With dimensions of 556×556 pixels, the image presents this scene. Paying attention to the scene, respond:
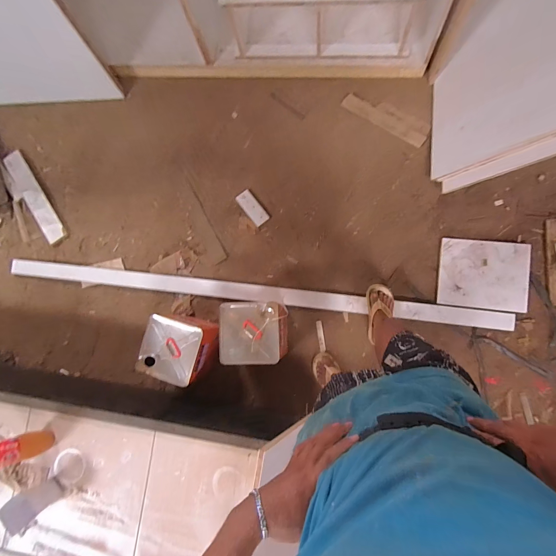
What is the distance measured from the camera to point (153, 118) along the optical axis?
1.681 metres

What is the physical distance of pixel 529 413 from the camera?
1.189m

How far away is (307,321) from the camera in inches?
53.44

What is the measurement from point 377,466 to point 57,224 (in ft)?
6.155

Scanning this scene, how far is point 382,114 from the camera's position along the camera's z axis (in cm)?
142.4

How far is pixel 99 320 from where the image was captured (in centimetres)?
148.4

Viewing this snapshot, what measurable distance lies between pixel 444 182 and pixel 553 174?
0.491m

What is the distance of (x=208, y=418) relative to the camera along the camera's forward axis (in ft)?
4.244

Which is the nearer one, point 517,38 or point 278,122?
point 517,38

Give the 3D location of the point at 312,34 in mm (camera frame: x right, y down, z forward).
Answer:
(162, -1115, 1441)

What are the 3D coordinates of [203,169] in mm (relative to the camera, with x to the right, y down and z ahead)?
(-368, -538, 1544)

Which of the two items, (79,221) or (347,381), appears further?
(79,221)

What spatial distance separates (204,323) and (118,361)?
0.592 meters

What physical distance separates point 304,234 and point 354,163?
0.402 m

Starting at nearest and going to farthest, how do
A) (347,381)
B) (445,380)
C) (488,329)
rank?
(445,380), (347,381), (488,329)

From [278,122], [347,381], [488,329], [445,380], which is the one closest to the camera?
[445,380]

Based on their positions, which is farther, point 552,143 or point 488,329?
point 488,329

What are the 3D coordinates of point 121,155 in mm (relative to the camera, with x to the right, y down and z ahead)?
(-843, -657, 1690)

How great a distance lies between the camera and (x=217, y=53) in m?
1.547

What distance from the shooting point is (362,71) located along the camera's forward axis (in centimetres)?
146.8

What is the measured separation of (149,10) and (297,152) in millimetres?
958

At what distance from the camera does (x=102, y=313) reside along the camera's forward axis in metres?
1.480

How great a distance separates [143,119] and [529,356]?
87.16 inches
